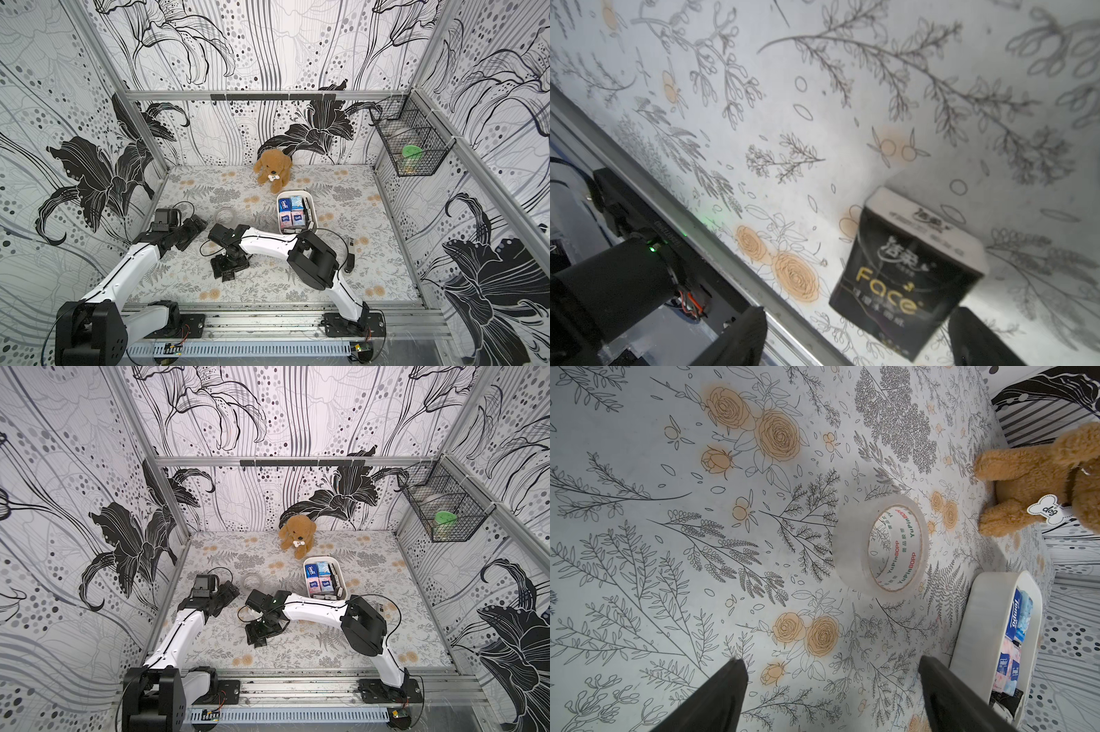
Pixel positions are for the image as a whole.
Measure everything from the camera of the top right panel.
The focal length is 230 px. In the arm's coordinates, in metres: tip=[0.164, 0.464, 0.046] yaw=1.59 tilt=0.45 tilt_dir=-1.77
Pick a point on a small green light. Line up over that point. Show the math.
Small green light: at (653, 248)
Spot straight below the gripper: (867, 303)
Gap right in the picture ~ -0.203 m
Gap up in the picture ~ -0.038 m (as if seen from straight overhead; perspective puts the point's pixel above the landing spot)
Picture right, in the arm's axes = (cos(yaw), sin(yaw)) = (cos(1.59), sin(1.59)) = (-0.019, 1.000)
Picture up, in the arm's axes = (-sin(yaw), cos(yaw)) = (-1.000, -0.019)
Move = gap right * picture right + gap up * picture up = -0.203 * (-0.019, 1.000) + (-0.038) * (-1.000, -0.019) = (0.042, -0.202) m
Goal = tip + move = (0.164, 0.464) + (0.042, -0.202) = (0.206, 0.262) m
Distance to move = sqrt(0.042**2 + (-0.202)**2) = 0.206 m
Lined up before moving (within 0.02 m)? 0.206 >= 0.02, so no
